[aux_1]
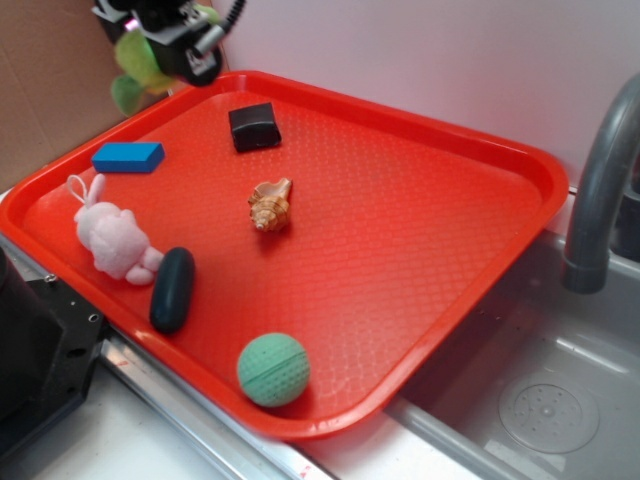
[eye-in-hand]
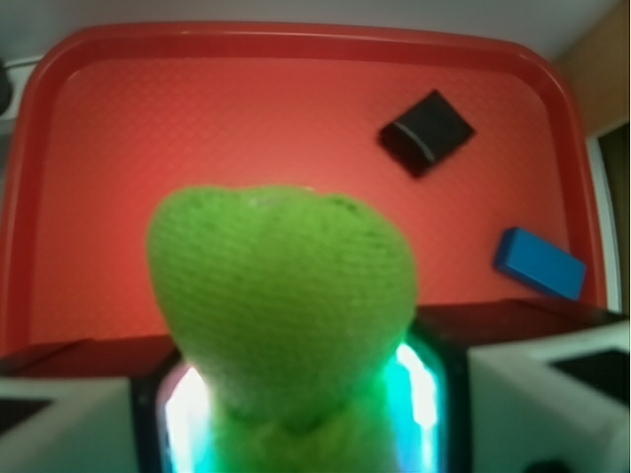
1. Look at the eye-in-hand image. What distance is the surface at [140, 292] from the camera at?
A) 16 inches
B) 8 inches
B)
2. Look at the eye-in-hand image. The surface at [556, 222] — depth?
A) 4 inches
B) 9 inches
B)
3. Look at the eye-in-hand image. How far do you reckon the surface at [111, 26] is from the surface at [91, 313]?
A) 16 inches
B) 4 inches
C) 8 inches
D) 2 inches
C)
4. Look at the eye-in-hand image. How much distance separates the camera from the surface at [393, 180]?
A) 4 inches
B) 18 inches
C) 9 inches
C)
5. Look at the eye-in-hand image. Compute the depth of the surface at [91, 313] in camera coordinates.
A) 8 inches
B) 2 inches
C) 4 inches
A)
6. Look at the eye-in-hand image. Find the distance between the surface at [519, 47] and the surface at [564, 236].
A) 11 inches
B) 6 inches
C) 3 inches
B)
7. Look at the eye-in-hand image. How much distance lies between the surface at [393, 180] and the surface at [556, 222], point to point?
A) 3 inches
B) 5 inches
B)
